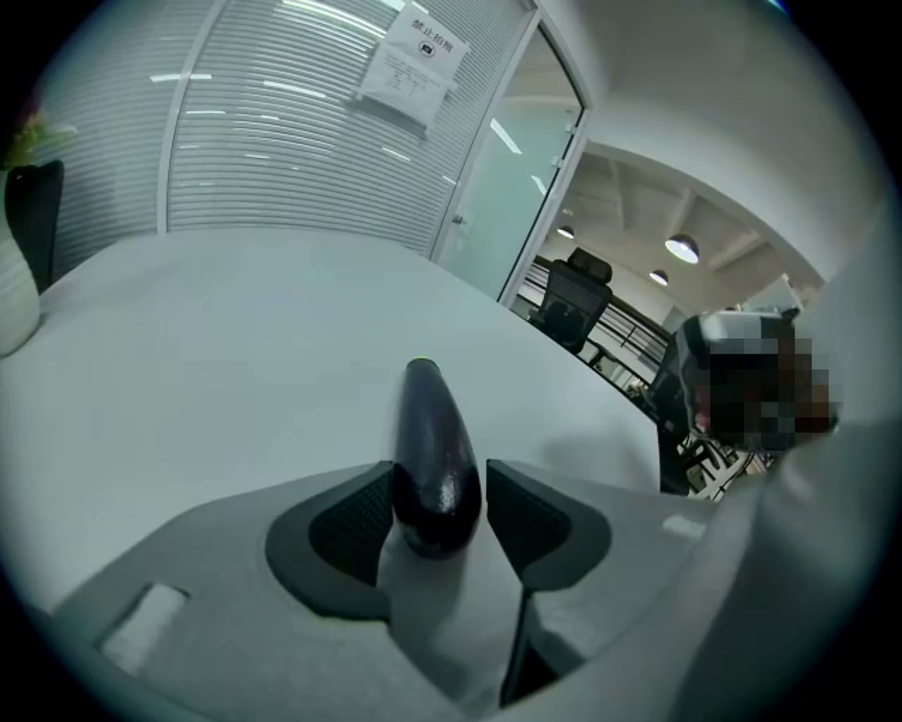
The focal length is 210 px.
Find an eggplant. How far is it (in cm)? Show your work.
Position in the image: (430, 439)
Endpoints: (393, 458), (474, 458)
Apparent size = 474 - 393 = 81 px
Physical size: about 4.1 cm
Depth = focal length * physical size / apparent size = 210 * 4.1 / 81 = 10.6 cm
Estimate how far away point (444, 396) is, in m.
0.122
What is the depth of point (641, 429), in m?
0.283
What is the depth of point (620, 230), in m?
3.805
